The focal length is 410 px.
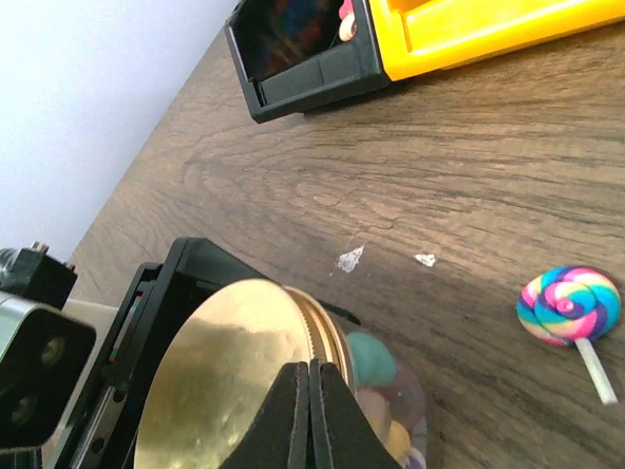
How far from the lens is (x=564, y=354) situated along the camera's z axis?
127 mm

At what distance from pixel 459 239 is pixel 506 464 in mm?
83

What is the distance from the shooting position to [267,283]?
0.129m

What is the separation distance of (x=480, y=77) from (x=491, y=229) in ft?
0.295

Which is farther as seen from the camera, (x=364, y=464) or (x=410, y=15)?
(x=410, y=15)

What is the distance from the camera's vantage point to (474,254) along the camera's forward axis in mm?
163

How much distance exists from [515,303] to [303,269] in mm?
112

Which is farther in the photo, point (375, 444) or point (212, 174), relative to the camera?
point (212, 174)

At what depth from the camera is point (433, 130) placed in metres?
0.213

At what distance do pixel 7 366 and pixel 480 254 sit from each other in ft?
0.531

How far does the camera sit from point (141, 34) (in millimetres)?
620

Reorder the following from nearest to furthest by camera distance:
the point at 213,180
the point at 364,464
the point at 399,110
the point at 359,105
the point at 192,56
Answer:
the point at 364,464
the point at 399,110
the point at 359,105
the point at 213,180
the point at 192,56

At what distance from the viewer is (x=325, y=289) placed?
0.684 ft

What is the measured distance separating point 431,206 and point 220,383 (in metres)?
0.121

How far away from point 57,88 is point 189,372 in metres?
0.598

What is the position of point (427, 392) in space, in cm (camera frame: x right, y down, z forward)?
(4.1, 5.7, 14.9)

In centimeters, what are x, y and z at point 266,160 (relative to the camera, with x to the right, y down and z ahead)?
(-3.5, -5.7, 31.7)

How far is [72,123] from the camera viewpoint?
23.16 inches

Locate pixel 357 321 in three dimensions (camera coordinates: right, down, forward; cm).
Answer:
(1.8, 3.5, 16.5)

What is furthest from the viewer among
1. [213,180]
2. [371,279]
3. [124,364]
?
[213,180]

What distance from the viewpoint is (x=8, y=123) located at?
545 millimetres

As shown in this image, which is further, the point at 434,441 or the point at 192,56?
the point at 192,56

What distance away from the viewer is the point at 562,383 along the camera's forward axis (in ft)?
0.405
